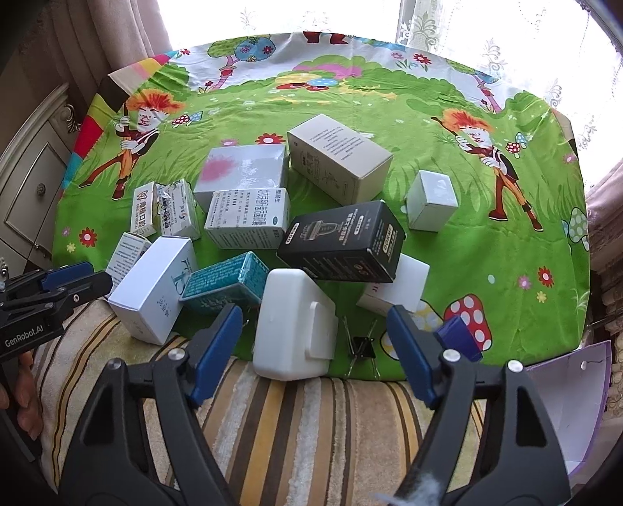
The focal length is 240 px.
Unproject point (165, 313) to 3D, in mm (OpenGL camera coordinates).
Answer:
(-111, -52, -147)

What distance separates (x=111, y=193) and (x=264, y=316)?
336 millimetres

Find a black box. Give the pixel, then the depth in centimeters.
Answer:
(343, 241), 14.3 centimeters

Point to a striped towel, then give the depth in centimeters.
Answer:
[292,428], 10.7 centimeters

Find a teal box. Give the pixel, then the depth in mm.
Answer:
(221,281), 153 mm

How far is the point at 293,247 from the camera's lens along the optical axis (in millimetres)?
173

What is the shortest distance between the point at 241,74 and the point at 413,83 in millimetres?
367

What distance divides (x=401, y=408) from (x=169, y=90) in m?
0.62

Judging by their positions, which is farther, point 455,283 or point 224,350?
point 455,283

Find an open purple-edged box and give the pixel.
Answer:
(572, 405)

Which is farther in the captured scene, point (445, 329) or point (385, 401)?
point (445, 329)

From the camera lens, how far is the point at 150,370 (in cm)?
6.2

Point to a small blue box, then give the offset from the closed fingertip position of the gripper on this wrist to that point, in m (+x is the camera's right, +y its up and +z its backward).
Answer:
(461,334), offset (0.116, -0.037, -0.026)

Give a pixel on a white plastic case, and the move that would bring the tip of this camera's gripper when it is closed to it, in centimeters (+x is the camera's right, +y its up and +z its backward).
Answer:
(295, 323), offset (-1.1, -0.4, 1.3)

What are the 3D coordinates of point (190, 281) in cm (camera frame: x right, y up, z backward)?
(-10.1, -3.2, -17.5)

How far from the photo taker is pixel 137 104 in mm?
311

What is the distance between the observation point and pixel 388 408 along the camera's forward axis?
0.13 m

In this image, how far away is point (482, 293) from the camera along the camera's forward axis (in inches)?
7.54

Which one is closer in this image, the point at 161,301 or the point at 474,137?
the point at 161,301

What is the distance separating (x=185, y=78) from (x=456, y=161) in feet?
1.85

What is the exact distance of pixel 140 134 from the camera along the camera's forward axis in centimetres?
32.3

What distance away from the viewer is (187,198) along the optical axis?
0.22 m

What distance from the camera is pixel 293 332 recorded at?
0.373 feet
